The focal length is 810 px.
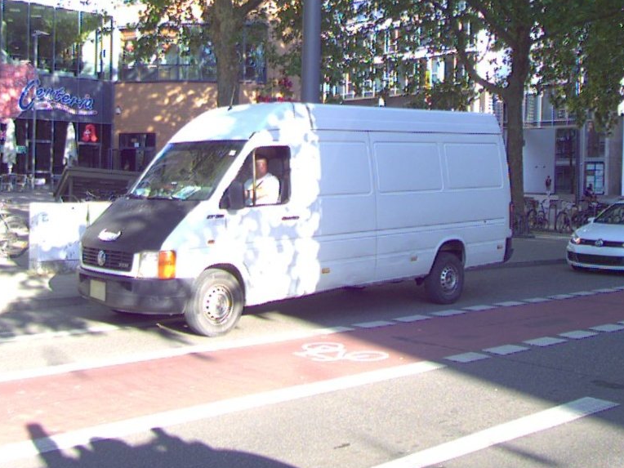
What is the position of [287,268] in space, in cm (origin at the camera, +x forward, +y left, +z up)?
(902, 30, -36)

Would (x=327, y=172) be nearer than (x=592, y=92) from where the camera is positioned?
Yes

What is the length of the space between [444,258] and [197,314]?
4.13 m

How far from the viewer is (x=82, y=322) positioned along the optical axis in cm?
868

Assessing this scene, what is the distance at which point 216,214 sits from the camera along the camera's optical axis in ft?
27.2

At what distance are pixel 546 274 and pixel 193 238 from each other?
28.8ft

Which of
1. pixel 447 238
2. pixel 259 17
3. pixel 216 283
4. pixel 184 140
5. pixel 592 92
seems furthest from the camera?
pixel 592 92

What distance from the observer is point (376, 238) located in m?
10.1

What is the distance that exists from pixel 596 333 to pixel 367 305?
2876 millimetres

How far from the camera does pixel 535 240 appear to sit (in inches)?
861

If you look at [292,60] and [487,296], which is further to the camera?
[292,60]

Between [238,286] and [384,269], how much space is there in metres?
2.39

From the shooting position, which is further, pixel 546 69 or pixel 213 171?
pixel 546 69

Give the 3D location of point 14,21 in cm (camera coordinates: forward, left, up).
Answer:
(4780, 1833, 1256)

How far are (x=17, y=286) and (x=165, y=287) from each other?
3.31 meters

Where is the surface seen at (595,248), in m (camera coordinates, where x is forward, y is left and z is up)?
(15.91, -5.29, -0.24)

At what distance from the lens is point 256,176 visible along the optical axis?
367 inches

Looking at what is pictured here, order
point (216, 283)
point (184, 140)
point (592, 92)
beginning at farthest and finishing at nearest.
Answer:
point (592, 92) → point (184, 140) → point (216, 283)

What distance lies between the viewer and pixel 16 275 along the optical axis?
11.2m

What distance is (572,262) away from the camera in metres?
17.6

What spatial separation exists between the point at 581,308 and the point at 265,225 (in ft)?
14.9

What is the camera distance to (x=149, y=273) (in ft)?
26.6

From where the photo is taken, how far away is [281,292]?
29.7 feet
